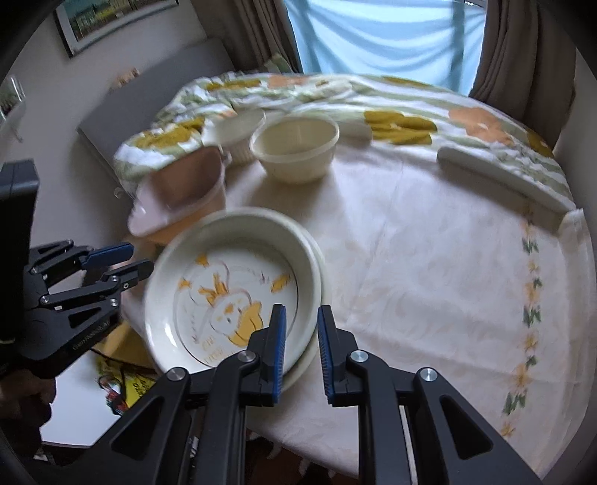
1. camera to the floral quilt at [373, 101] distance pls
About 73.6 centimeters.
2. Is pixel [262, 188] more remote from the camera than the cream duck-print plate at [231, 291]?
Yes.
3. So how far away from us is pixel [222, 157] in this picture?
About 26.7 centimeters.
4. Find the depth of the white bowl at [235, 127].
About 35.5 centimeters.
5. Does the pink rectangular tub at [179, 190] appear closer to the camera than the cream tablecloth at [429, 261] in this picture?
No.
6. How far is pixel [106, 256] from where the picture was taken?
About 15.3 centimeters.
